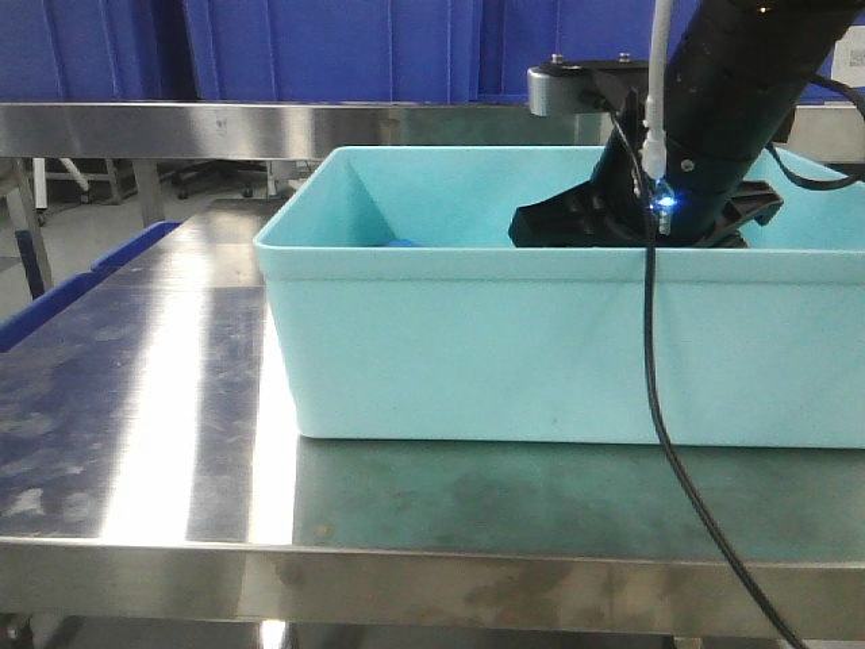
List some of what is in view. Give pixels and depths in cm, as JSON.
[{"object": "blue crate on upper shelf", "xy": [239, 50], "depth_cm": 77.1}, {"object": "small blue block in tub", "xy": [396, 241], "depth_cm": 51.4}]
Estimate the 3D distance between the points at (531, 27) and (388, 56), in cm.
20.6
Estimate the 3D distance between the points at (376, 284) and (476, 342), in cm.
5.2
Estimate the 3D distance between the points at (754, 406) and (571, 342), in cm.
9.1
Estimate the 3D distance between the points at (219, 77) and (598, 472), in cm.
67.2
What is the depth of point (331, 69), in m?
0.774
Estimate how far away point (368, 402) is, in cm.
31.0
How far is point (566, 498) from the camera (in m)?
0.326
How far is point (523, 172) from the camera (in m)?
0.491
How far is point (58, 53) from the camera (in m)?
0.761
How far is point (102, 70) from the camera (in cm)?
76.4
